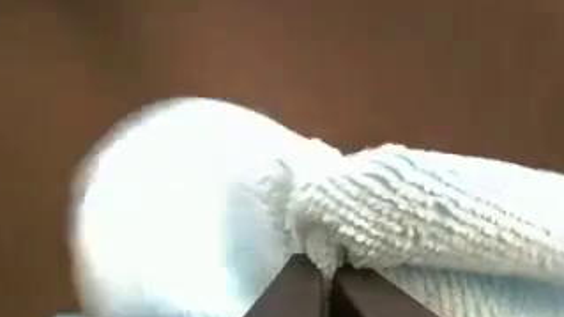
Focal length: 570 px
**Question:** What's the distance from my viewpoint to the cloth at <460, 254>? (Unit: centimetres) A rough figure will do.
**Answer:** 10 centimetres

**Question:** What's the distance from my viewpoint to the point at <412, 82>? (Unit: centimetres) A rough figure will do.
**Answer:** 18 centimetres

**Question:** What's the distance from my viewpoint to the point at <559, 98>? (Unit: centimetres) A rough figure will do.
**Answer:** 17 centimetres

**Question:** What's the distance from my viewpoint to the point at <299, 6>? (Unit: centimetres) A rough figure will do.
**Answer:** 19 centimetres

**Question:** What's the distance from my viewpoint to the point at <434, 27>? (Unit: centimetres) A rough figure will do.
**Answer:** 18 centimetres

**Question:** What's the distance from my viewpoint to the point at <274, 34>? (Unit: centimetres) A rough figure will do.
**Answer:** 19 centimetres

**Question:** Which is closest to the camera between the point at <412, 220> and the point at <220, 87>?
**Answer:** the point at <412, 220>

**Question:** How far off is the point at <412, 82> from the cloth at <460, 254>? (Unit: centimetres) A rough figure will do.
**Answer:** 9 centimetres

